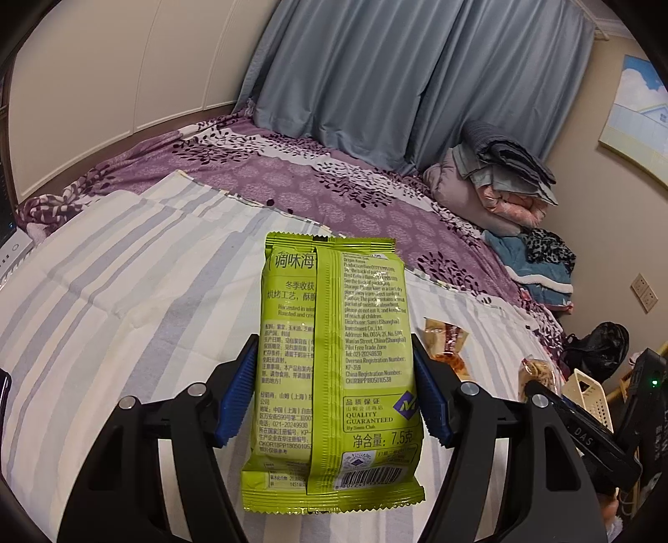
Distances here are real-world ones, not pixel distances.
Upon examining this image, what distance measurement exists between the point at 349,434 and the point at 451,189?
1.336 m

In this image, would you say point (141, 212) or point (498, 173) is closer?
point (141, 212)

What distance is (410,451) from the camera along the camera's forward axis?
8.4cm

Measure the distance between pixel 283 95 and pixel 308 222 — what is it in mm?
921

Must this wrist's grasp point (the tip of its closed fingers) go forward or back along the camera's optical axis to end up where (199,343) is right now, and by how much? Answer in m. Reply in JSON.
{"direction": "forward", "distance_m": 0.120}

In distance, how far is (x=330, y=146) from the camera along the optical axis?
1258mm

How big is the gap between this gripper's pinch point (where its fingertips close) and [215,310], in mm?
216

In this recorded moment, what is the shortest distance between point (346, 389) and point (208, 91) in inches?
48.41

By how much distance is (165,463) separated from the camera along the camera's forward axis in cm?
14.3

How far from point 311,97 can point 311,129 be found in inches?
7.61

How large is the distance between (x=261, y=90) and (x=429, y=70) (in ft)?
2.834

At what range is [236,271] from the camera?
0.366 meters

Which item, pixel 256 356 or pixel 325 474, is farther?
pixel 256 356

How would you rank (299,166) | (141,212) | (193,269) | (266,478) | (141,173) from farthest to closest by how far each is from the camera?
(299,166), (141,173), (141,212), (193,269), (266,478)

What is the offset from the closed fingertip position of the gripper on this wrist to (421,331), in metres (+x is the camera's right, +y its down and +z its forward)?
(0.149, 0.059, 0.270)

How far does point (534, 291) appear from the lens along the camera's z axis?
35.84 inches

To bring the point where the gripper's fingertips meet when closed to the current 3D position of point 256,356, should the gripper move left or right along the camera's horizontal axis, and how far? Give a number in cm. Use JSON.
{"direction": "left", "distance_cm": 3.2}

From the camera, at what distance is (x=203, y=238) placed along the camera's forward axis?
1.310 ft

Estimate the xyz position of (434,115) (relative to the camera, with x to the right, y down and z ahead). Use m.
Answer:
(0.547, -0.838, 1.092)

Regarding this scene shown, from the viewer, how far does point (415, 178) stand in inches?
52.95

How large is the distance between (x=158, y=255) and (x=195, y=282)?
3.41 inches

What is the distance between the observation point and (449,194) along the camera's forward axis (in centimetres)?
117.1

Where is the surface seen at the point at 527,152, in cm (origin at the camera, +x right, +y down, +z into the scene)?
(95.6, -59.3, 87.3)

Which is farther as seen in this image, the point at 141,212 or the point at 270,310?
the point at 141,212

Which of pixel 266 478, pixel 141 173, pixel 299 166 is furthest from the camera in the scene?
pixel 299 166

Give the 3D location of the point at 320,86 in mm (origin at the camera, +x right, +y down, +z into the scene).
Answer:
(-53, -955, 1059)

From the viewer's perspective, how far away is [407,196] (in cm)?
111.8
